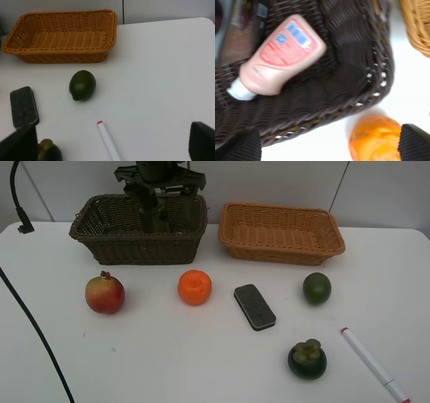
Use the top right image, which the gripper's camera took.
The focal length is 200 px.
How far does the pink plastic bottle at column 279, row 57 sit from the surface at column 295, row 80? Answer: Around 0.056m, point to point.
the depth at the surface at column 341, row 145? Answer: I'd say 0.285m.
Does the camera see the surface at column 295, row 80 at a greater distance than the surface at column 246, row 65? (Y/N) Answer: Y
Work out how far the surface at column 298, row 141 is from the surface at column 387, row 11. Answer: 0.200m
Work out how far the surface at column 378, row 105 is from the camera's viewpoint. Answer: About 0.282m.
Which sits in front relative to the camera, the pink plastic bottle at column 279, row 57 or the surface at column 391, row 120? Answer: I'd say the pink plastic bottle at column 279, row 57.
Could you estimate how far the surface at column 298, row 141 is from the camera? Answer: Looks like 0.279m.
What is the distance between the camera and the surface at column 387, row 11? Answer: The depth is 0.161m.
